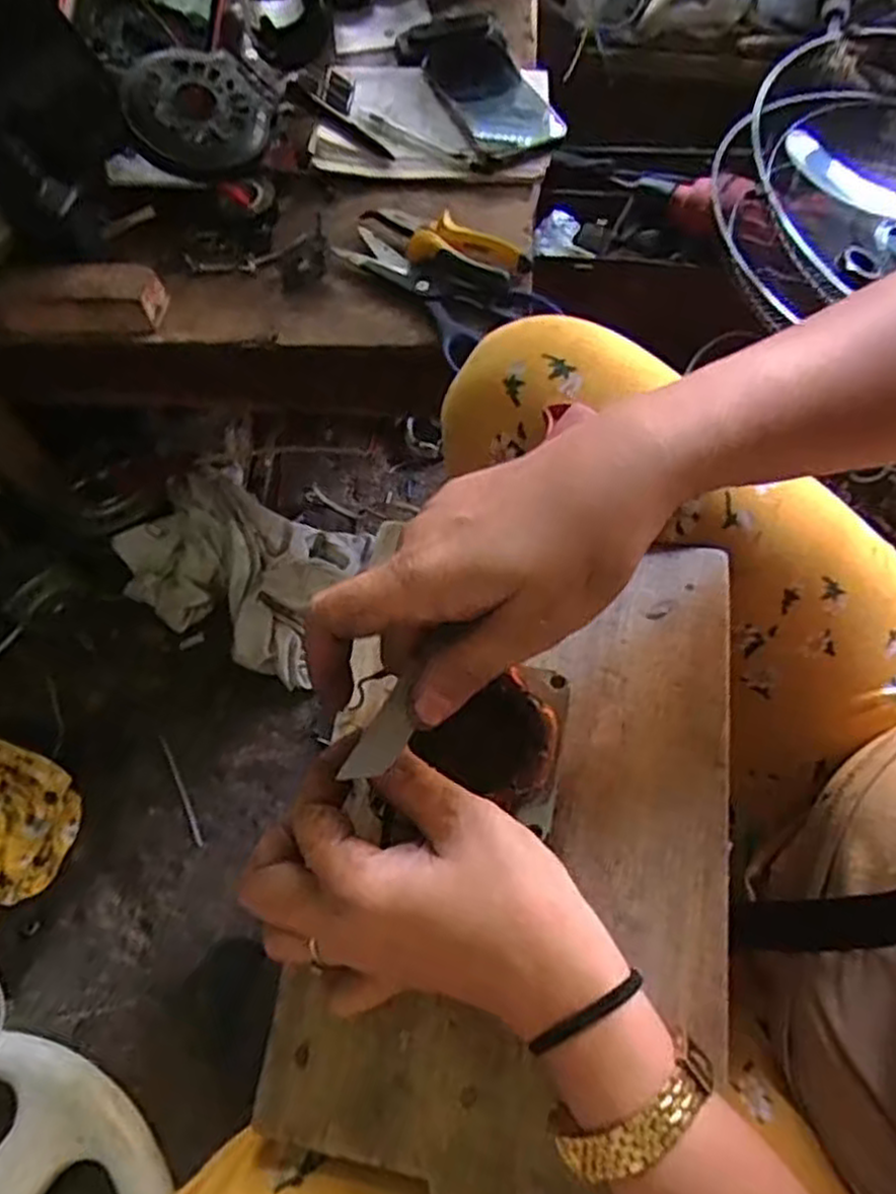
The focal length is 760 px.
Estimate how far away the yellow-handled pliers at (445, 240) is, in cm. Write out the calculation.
Edge pixels: (360, 236), (530, 259)
True size parallel to the image plane ≈ 14.4 cm
Size in the image = √((530 - 360)² + (259 - 236)²) = 172 px
Distance = focal length · true size / size in the image = 760 · 14.4 / 172 = 63.6 cm
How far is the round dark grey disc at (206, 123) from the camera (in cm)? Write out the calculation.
Edge pixels: (122, 112), (275, 112)
True size parallel to the image plane ≈ 13.1 cm
Size in the image = 275 - 122 = 153 px
Distance = focal length · true size / size in the image = 760 · 13.1 / 153 = 65.1 cm
